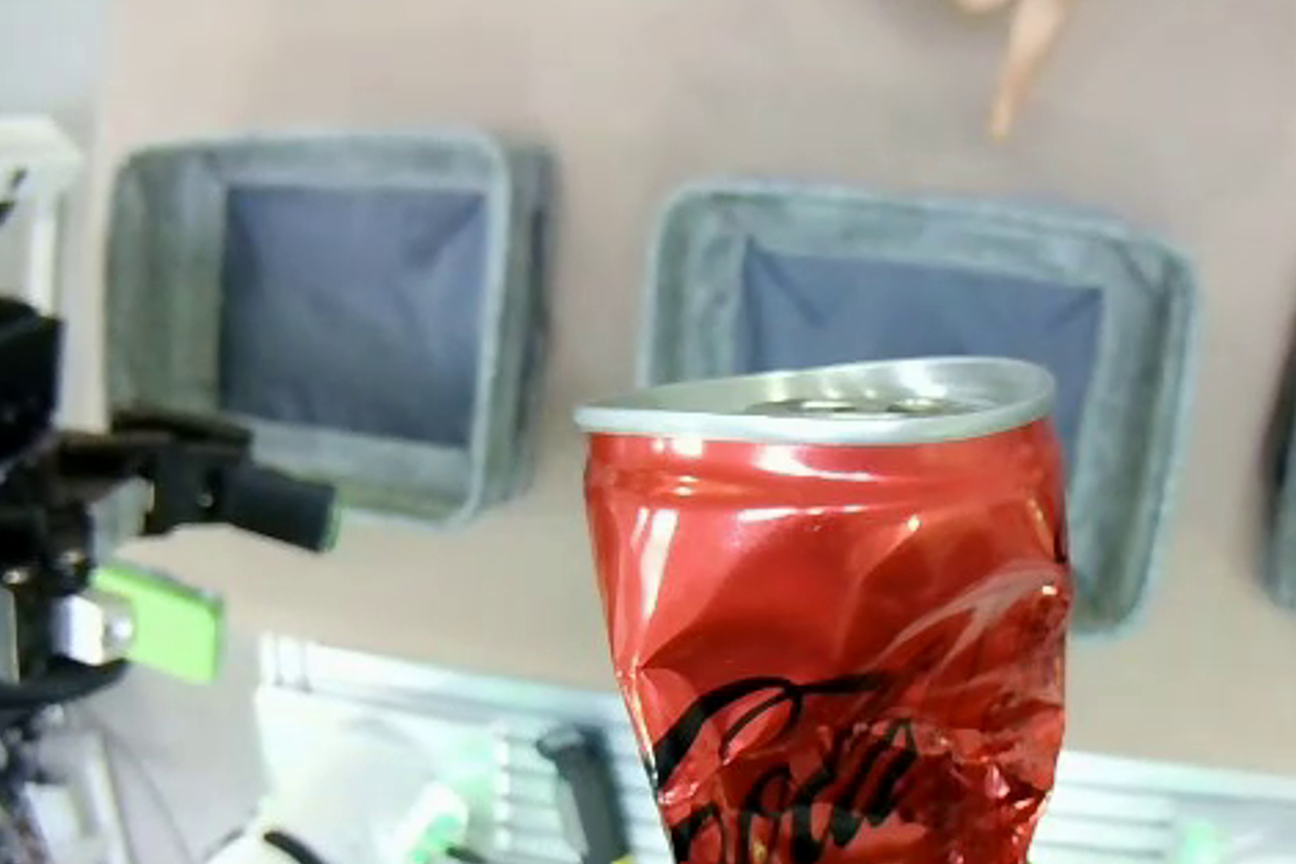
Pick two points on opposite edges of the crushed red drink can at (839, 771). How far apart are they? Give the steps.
True span ~ 4.6 cm
Edge pixels: (655, 789), (1058, 751)
Apparent span = sqrt((1058 - 655)**2 + (789 - 751)**2) = 405 px
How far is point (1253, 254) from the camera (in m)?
0.53
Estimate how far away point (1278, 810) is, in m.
0.79
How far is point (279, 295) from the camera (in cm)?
59.6
